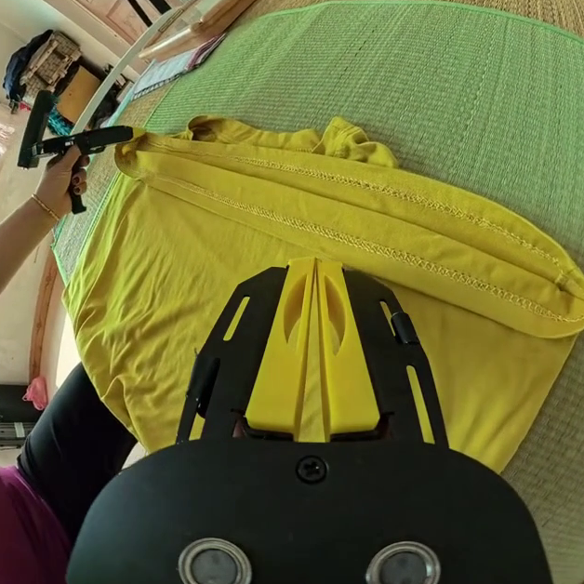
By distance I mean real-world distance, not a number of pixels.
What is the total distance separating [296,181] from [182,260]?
0.16 metres

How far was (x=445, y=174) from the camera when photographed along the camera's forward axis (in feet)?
0.56

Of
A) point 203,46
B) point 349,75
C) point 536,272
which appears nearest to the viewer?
point 536,272

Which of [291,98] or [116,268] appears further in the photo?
[116,268]

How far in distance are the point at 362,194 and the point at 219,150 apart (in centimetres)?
19.5

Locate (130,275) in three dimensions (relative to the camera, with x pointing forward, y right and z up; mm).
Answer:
(324, -225, 19)

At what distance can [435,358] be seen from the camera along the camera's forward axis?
156 mm

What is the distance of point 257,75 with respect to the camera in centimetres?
29.8

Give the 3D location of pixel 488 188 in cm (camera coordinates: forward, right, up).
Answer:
(15.5, 15.2, 7.8)

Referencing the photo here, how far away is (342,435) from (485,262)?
0.15 m

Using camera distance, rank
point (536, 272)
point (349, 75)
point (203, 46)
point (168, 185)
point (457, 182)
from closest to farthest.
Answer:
1. point (536, 272)
2. point (457, 182)
3. point (349, 75)
4. point (168, 185)
5. point (203, 46)

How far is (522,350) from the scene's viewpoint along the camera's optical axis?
12.7 centimetres

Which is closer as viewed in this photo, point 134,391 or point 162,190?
point 134,391

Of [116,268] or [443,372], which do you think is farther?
[116,268]

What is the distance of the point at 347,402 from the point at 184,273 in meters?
0.26

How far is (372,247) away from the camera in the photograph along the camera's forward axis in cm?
17.9

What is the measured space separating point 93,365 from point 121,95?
6.714 ft

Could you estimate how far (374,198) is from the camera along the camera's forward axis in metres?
0.18

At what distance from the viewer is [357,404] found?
0.07 m

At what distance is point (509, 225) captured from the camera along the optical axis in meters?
0.13

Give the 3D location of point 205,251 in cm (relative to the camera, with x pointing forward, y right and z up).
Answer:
(26.9, -9.2, 4.2)

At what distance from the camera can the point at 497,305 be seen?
0.440 ft

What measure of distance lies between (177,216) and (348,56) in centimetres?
29.3
